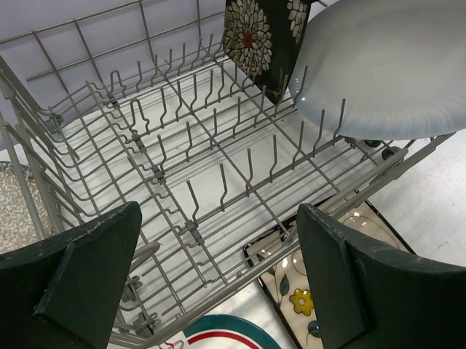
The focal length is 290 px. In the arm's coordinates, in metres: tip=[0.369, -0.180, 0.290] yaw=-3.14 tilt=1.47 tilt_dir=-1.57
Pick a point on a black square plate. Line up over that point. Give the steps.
Black square plate: pixel (251, 36)
Going straight down, the gripper lands at: (219, 303)
Error right in the picture ≈ 0.046 m
Error up in the picture ≈ 0.410 m
Picture right, in the arm's axes = (cos(yaw), sin(yaw)) = (cos(-3.14), sin(-3.14)) = (-1.000, -0.002)
Picture up, in the arm's axes = (-sin(yaw), cos(yaw)) = (0.002, -1.000)
Move = error right × picture right + error up × picture up = 0.046 × (-1.000, -0.002) + 0.410 × (0.002, -1.000) = (-0.045, -0.410) m
Goal = tip + move = (0.369, -0.180) + (-0.045, -0.410) = (0.324, -0.590) m
Distance to move = √((-0.045)² + (-0.410)²) = 0.412 m
Lined up to begin with (within 0.02 m)? 0.412 ≥ 0.02, so no
